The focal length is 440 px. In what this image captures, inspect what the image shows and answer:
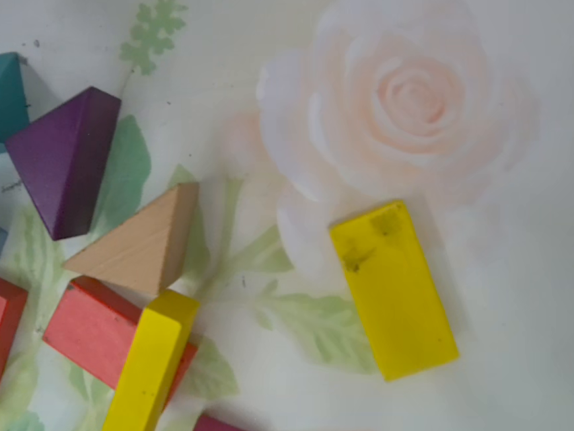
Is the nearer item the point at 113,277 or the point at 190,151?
the point at 113,277

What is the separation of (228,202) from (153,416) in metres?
0.083

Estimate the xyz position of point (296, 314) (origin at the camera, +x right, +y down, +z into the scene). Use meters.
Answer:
(0.003, 0.040, 0.192)

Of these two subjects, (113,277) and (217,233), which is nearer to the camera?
(113,277)

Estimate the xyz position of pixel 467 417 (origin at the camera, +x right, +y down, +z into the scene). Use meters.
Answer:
(0.073, 0.078, 0.192)

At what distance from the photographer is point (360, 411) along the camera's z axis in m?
0.194

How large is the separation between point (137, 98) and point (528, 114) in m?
0.159

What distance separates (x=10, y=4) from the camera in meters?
0.187

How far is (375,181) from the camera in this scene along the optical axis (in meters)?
0.187

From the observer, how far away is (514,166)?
185 mm

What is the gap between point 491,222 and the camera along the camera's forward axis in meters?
0.186

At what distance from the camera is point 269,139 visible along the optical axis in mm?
187

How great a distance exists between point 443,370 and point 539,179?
8.1cm

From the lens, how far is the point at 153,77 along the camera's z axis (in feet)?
0.615

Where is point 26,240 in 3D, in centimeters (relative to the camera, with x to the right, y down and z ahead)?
(-12.1, 1.1, 19.5)

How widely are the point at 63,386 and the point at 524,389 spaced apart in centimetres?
20.1

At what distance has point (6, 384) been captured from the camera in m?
0.200

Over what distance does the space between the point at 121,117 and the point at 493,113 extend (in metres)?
0.154

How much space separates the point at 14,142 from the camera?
16.1 centimetres

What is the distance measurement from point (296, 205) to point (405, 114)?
0.056 metres
